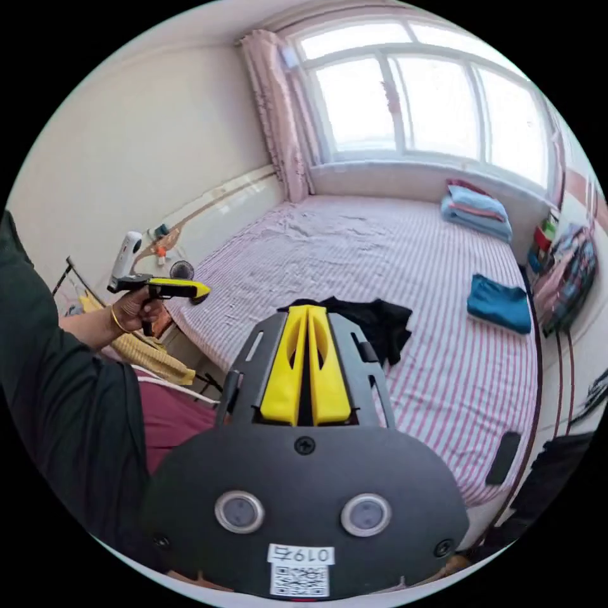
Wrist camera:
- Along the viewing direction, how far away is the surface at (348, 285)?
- Roughly 107.1 centimetres
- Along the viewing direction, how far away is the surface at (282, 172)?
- Roughly 211.8 centimetres
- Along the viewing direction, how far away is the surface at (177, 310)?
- Roughly 142.5 centimetres
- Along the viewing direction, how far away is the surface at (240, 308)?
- Roughly 121.5 centimetres
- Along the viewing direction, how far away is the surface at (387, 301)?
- Roughly 91.8 centimetres
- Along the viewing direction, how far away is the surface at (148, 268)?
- Roughly 139.0 centimetres
